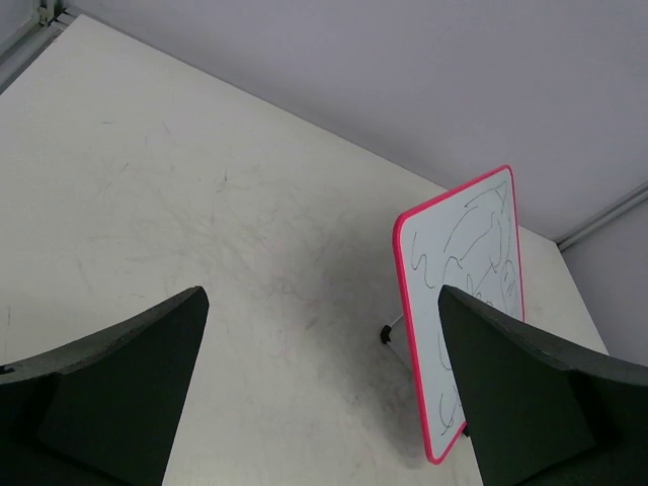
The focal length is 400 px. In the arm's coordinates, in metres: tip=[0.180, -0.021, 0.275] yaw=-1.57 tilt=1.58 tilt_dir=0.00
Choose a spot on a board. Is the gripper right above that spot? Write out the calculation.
Board: at (458, 240)
Spot straight below the gripper: (175, 447)
Offset right in the picture ≈ 0.237 m
Offset up in the picture ≈ 0.217 m
Picture right, in the arm's axes = (cos(yaw), sin(yaw)) = (cos(-1.57), sin(-1.57)) = (0.001, -1.000)
Picture up, in the arm's axes = (-sin(yaw), cos(yaw)) = (1.000, 0.001)
Move = offset right × picture right + offset up × picture up = 0.237 × (0.001, -1.000) + 0.217 × (1.000, 0.001) = (0.217, -0.237) m
Target = tip + move = (0.180, -0.021) + (0.217, -0.237) = (0.397, -0.258) m
Length of the move = √(0.217² + (-0.237)²) = 0.321 m
Lined up (within 0.02 m)? 0.321 ≥ 0.02, so no
